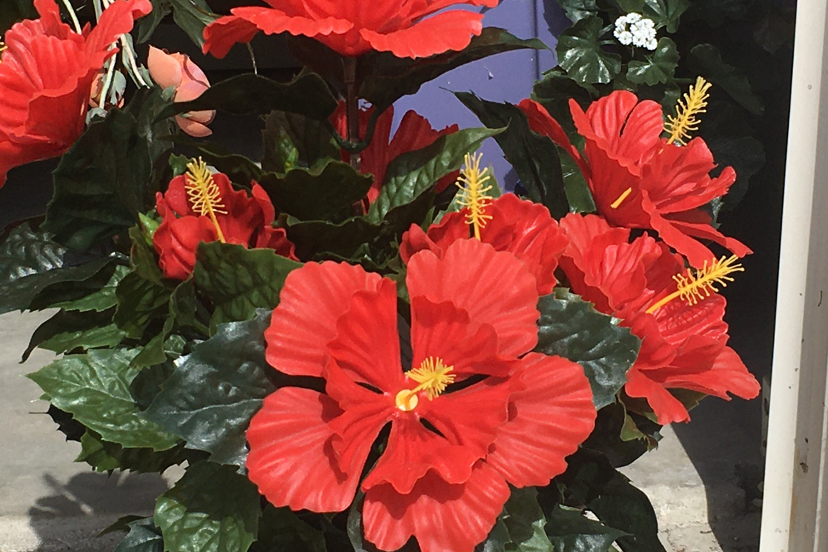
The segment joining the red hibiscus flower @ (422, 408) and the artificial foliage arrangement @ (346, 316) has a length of 6.1 cm.
